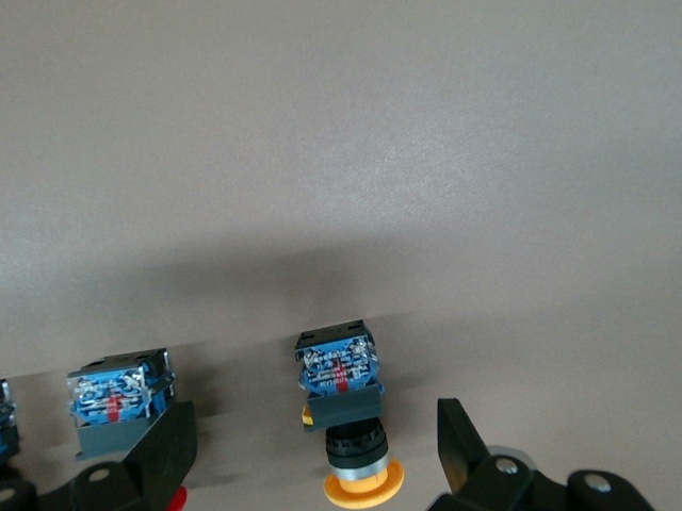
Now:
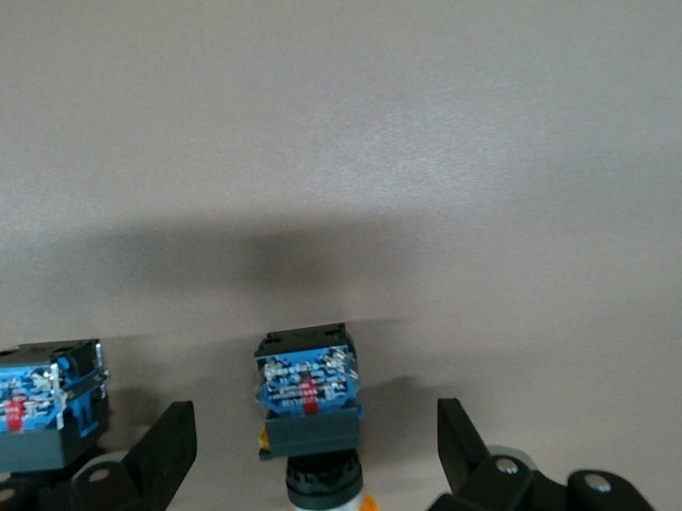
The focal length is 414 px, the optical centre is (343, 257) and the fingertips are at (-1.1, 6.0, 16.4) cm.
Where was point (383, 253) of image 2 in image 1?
[389, 261]
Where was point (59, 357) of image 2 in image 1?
[142, 362]
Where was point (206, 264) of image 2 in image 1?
[247, 281]
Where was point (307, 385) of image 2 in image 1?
[338, 369]
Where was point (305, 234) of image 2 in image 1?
[325, 251]
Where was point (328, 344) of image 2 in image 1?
[352, 335]
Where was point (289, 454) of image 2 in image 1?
[327, 425]
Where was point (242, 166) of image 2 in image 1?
[271, 201]
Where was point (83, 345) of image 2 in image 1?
[155, 353]
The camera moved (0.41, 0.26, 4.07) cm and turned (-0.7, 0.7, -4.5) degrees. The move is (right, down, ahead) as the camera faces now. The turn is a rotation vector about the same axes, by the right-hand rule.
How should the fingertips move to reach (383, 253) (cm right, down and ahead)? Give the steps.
Same point in image 1: (389, 261)
Lens distortion: small
Corrected for the turn = (389, 261) rotated by (0.7, -0.7, 4.5) degrees = (384, 259)
Disparity in y = 259 − 253 = 6 px, too small to triangulate
Estimated depth ≈ 16.6 cm
Right of the camera = (x − centre x) × depth / focal length = (383 − 343) × 16.6 / 414 = 1.6 cm
Down from the camera = (y − centre y) × depth / focal length = (253 − 257) × 16.6 / 414 = -0.2 cm
From the fingertips = (right, down, depth) − fingertips = (1.6, -0.2, 16.6) − (-1.1, 6.0, 16.4) = (2.7, -6.2, 0.2) cm
Between the fingers? no
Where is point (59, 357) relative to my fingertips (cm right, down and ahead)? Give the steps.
Same point in image 1: (142, 362)
Lens distortion: small
Corrected for the turn = (142, 362) rotated by (0.7, -0.7, 4.5) degrees = (129, 341)
Disparity in x = 129 − 59 = 70 px
Pixels from centre = 129 − 343 = -214 px
Depth = (focal length × move right − pixels from centre × move ahead) / disparity = (414 × 0.41 − (-214) × 4.07) / 70 = (169.74 − (-870.98)) / 70 = 1040.72 / 70 = 14.9 cm
Right of the camera ≈ -10.4 cm
Down from the camera ≈ 3.7 cm
From the fingertips = (right, down, depth) − fingertips = (-10.4, 3.7, 14.9) − (-1.1, 6.0, 16.4) = (-9.3, -2.3, -1.5) cm
Between the fingers? no
